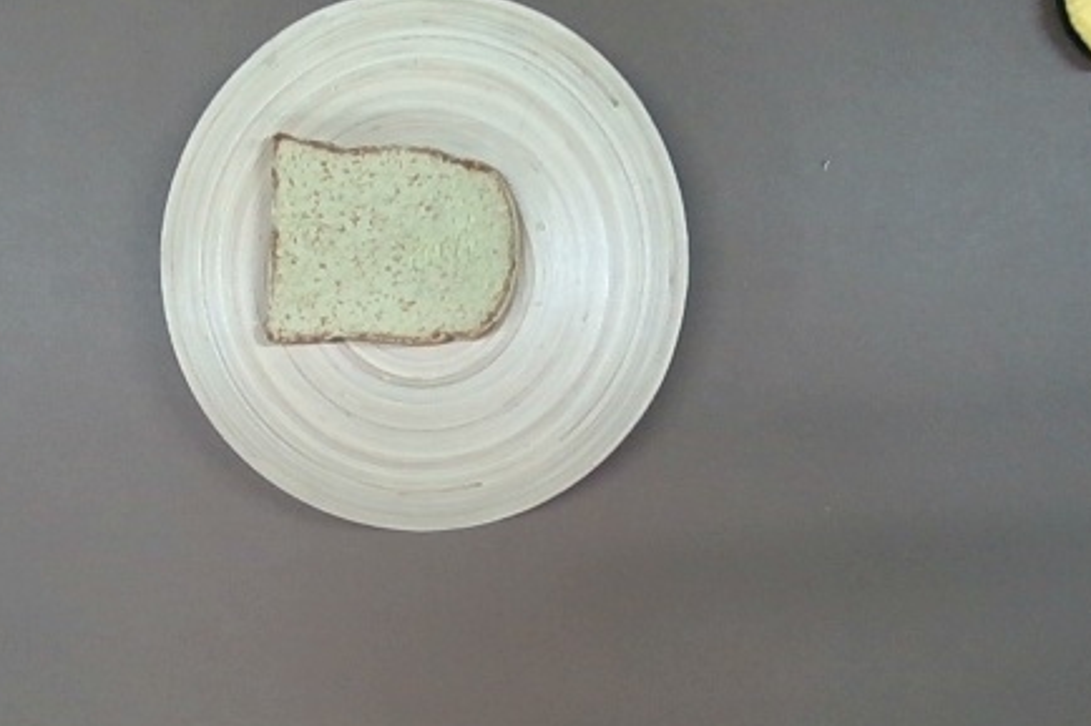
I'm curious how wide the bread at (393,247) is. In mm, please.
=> I'd put it at 142mm.
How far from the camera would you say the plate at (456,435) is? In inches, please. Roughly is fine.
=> Roughly 23in.
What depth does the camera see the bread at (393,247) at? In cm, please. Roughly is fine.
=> Somewhere near 56cm.
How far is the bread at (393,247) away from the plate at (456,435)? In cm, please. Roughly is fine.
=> Looks like 12cm.
